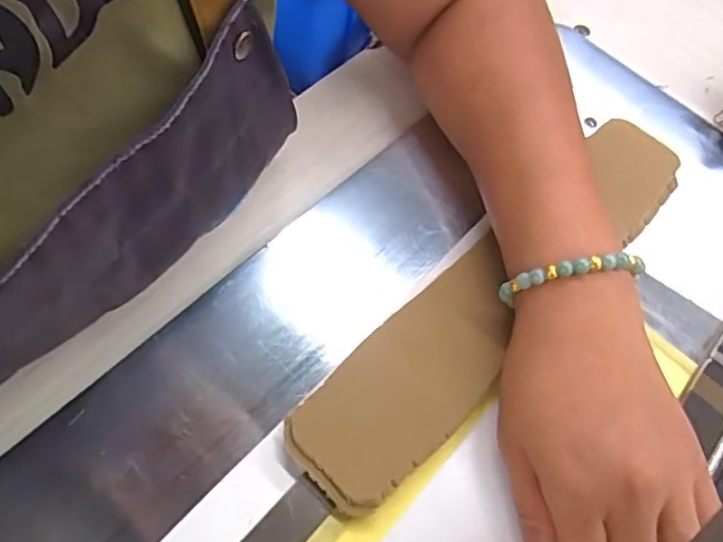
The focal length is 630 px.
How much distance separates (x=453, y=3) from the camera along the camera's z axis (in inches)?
13.86

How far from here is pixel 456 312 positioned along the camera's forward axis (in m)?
0.333

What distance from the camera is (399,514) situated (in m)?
0.284

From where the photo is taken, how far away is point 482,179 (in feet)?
1.116

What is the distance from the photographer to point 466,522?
0.290 m

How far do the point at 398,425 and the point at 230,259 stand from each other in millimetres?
127

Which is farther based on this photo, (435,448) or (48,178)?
(435,448)

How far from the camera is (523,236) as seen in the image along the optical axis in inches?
11.96

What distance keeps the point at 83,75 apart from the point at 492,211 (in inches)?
7.97

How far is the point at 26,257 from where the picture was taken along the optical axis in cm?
20.8

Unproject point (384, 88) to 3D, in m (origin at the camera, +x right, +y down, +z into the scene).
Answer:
(0.015, -0.120, 0.415)

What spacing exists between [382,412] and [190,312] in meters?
0.110

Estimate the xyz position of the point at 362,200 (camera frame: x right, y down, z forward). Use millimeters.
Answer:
(1, -41, 371)

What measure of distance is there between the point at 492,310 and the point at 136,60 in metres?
0.203

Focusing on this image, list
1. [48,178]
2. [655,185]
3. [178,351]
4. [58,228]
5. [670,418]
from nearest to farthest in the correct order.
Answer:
[58,228] → [48,178] → [670,418] → [178,351] → [655,185]

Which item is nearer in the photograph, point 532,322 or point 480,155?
point 532,322

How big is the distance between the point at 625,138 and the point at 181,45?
0.946ft

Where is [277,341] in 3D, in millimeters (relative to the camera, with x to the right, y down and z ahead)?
(-43, 36, 323)

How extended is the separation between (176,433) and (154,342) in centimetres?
4.6

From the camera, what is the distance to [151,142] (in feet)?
0.754

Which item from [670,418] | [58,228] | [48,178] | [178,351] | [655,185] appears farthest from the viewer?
[655,185]

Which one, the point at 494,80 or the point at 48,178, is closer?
the point at 48,178

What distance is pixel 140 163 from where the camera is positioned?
231mm
